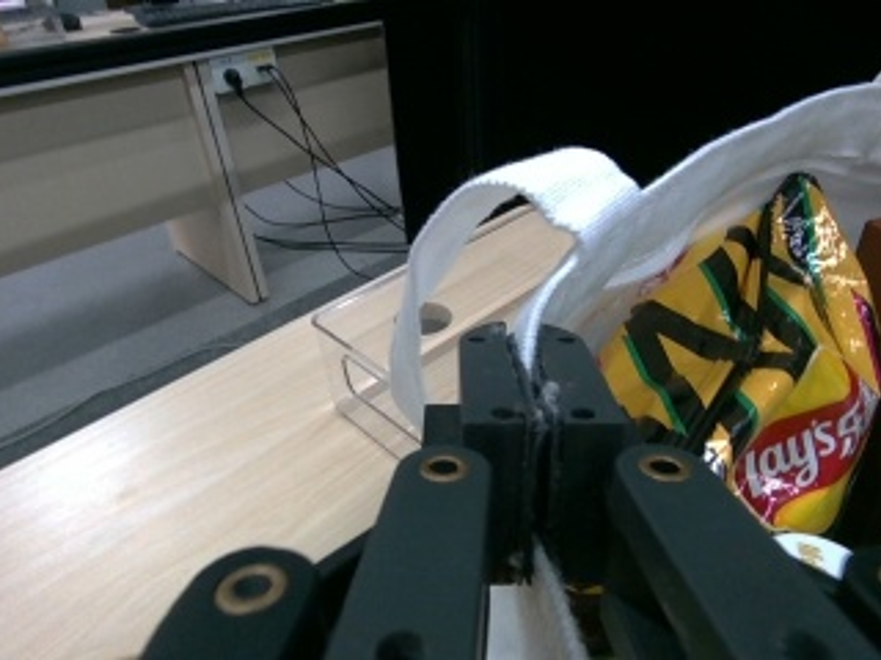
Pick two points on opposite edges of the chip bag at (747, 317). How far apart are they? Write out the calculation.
Real size ~ 7.4 cm
Edge pixels: (679, 265), (871, 413)
Size in the image = sqrt((871 - 679)**2 + (413 - 265)**2) = 242 px
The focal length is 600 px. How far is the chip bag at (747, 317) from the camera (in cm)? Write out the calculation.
Depth = focal length * real size / size in the image = 600 * 7.4 / 242 = 18.3 cm
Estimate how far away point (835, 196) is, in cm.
22.7
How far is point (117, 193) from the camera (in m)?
1.38
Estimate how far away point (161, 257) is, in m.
2.04
